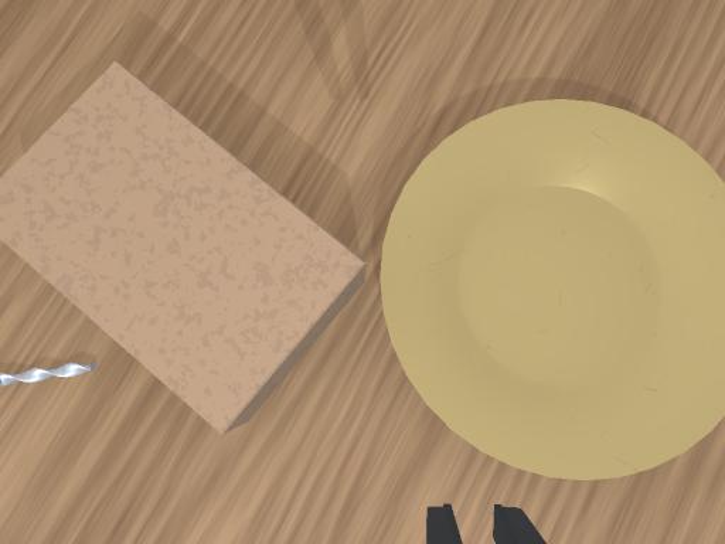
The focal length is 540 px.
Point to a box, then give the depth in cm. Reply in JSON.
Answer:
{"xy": [174, 247], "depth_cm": 19.2}

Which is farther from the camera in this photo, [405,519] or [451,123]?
[451,123]

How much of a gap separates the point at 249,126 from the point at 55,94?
9.1 cm

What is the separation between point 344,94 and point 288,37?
39 mm

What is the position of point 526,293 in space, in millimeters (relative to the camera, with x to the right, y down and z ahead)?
(70, 9, 233)

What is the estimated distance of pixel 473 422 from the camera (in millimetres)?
212

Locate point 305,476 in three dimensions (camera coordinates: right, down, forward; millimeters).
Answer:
(-24, 84, 224)

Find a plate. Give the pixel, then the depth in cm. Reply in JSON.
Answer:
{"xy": [562, 289], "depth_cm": 23.3}

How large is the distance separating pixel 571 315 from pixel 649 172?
0.230 feet

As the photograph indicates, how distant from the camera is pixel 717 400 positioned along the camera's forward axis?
0.699 ft

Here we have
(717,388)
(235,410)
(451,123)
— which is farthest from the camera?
(451,123)

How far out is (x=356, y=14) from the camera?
0.259 m

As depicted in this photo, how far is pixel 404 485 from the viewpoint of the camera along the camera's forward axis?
223 millimetres

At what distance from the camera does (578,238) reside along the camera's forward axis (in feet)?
0.777

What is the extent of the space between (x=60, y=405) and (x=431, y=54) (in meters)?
0.226

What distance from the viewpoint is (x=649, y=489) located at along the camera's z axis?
0.223 meters

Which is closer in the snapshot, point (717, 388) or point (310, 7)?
point (717, 388)

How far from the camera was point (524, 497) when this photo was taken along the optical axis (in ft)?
0.730

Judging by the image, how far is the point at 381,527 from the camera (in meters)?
0.220
